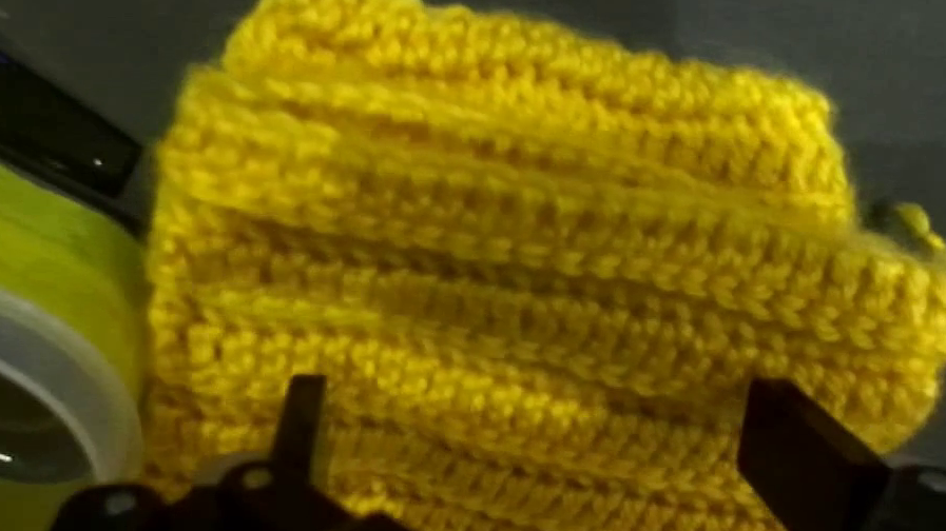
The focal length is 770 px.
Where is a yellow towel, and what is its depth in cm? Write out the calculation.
Position in the image: (520, 241)
Edges: (152, 213), (939, 399)
Size in pixels = sqrt((939 - 152)^2 + (399 - 213)^2) = 809 px
True size: about 16.7 cm
Depth = focal length * true size / size in pixels = 770 * 16.7 / 809 = 15.9 cm
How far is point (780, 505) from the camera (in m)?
0.146
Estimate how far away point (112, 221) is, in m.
0.194
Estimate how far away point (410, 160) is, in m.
0.144
